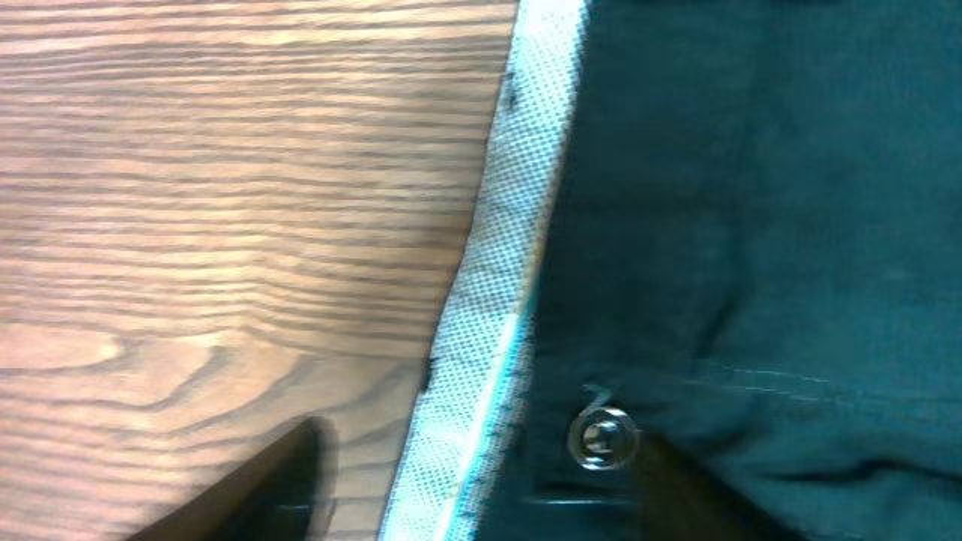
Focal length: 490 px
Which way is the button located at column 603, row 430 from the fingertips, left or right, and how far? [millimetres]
35 millimetres right

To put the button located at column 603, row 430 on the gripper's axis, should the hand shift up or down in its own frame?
down

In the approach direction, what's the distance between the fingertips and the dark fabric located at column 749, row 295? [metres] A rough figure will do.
roughly 0.04 metres

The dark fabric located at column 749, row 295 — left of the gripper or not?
nope

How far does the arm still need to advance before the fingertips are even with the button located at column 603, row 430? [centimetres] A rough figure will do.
roughly 3 centimetres

